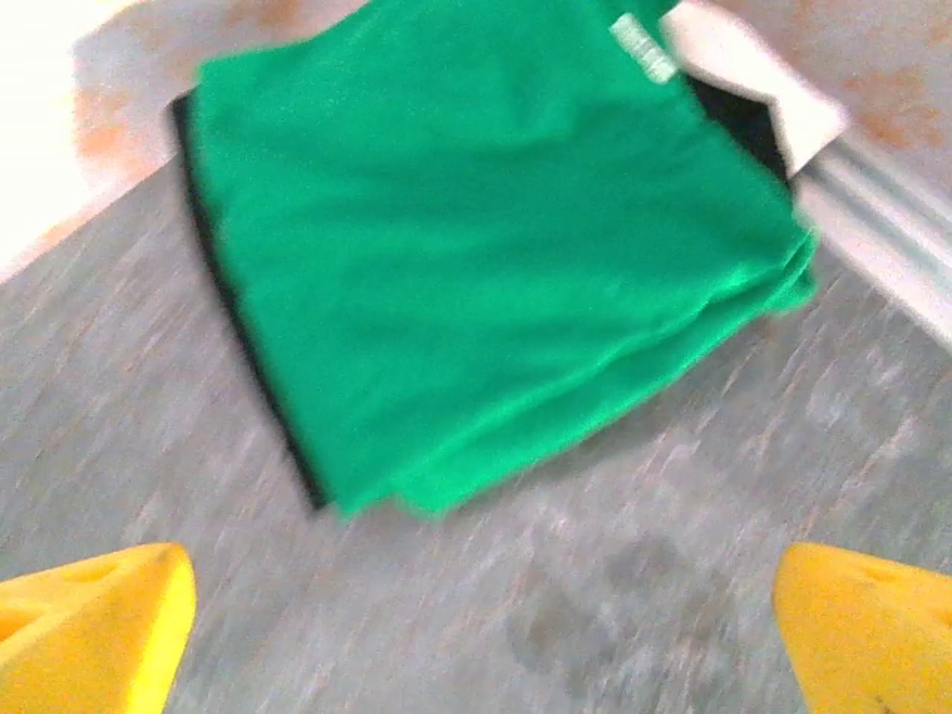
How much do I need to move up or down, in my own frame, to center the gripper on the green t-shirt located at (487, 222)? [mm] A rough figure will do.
Up by 21 mm
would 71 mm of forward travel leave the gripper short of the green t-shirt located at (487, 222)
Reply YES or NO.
YES
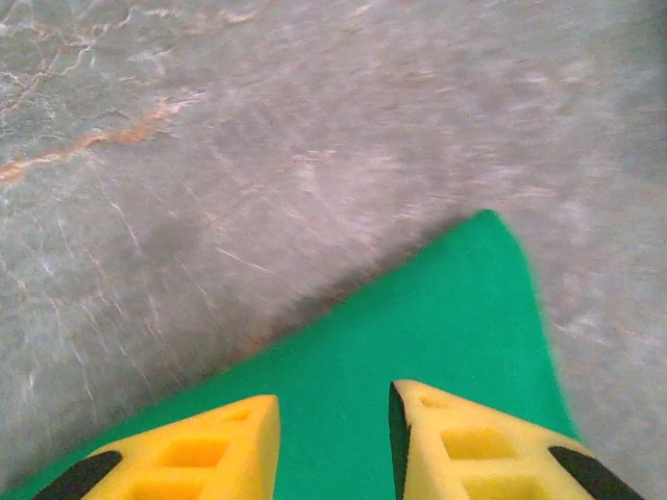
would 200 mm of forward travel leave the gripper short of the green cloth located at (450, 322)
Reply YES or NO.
NO
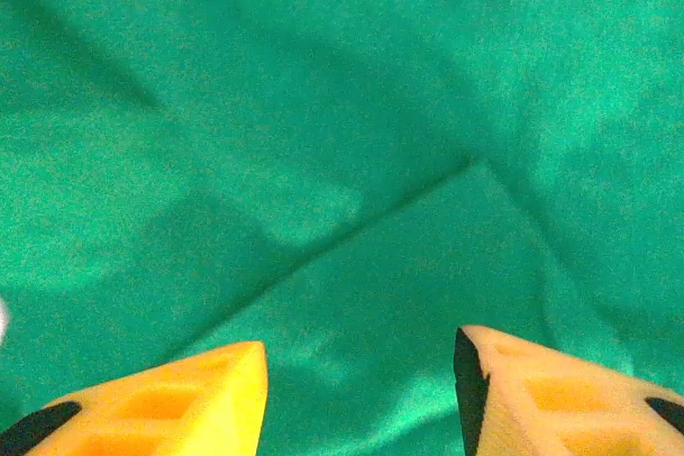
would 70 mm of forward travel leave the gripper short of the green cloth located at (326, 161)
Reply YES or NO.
NO
